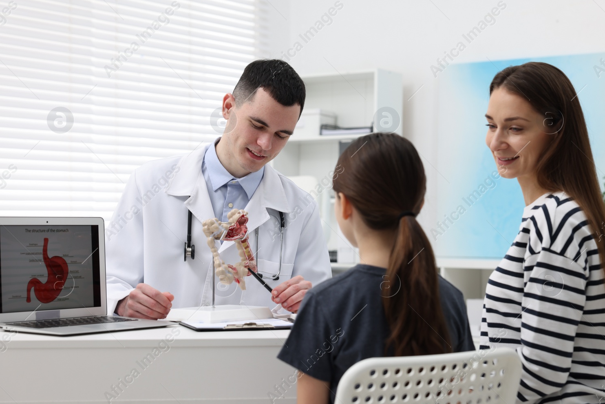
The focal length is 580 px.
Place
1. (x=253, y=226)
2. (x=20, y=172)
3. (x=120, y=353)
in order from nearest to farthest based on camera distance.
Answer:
(x=120, y=353), (x=253, y=226), (x=20, y=172)

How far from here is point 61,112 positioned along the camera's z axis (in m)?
2.91

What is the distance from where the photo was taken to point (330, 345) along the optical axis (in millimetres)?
1059

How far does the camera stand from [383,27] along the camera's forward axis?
3.86m

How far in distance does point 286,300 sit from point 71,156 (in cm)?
183

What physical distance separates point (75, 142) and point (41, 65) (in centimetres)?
40

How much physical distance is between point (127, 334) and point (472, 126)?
8.95 ft

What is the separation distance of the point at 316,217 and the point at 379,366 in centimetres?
123

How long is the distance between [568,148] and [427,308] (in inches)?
22.4

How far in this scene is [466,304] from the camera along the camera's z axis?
3159mm

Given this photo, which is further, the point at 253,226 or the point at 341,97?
the point at 341,97

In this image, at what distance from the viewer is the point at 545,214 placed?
4.07 feet

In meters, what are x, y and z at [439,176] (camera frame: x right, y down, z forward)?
(0.85, -0.16, 3.59)

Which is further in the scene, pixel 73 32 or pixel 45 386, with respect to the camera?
pixel 73 32

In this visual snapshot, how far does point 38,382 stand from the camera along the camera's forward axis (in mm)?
1205

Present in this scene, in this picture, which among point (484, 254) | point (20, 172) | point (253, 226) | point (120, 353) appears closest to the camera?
point (120, 353)

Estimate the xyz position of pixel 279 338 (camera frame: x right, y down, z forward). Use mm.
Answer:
(-50, 290, 1240)

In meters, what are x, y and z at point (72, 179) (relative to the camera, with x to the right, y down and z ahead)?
(-1.17, -0.11, 2.96)

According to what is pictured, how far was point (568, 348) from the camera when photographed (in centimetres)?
117

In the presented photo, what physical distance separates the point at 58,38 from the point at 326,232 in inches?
74.9

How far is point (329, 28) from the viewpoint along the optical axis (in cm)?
403

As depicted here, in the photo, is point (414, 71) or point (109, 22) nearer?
point (109, 22)

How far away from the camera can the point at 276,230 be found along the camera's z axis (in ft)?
6.43
